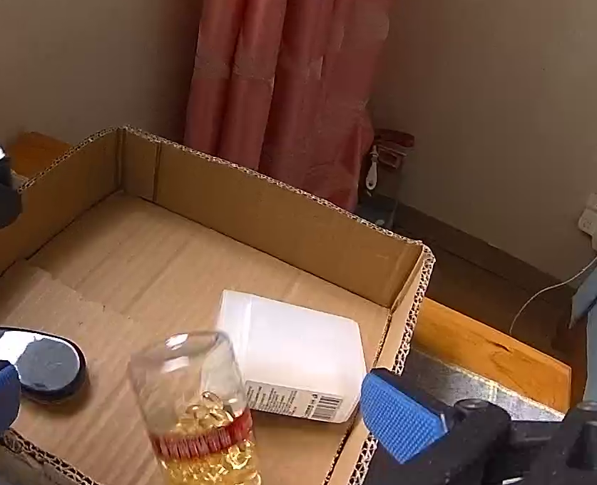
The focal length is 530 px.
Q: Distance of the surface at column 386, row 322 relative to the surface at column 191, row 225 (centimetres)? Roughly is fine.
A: around 17 centimetres
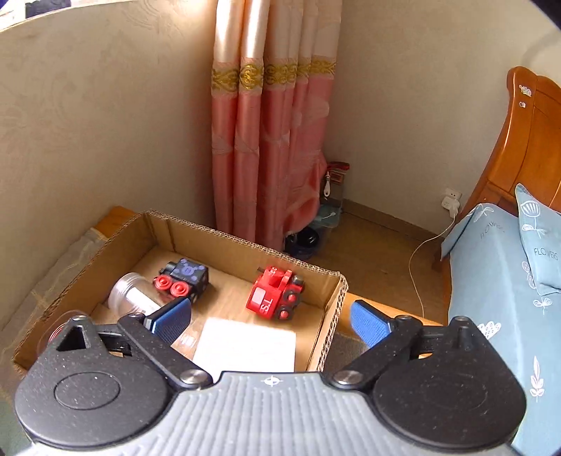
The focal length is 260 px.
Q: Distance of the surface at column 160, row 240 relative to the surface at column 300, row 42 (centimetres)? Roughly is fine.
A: around 57 centimetres
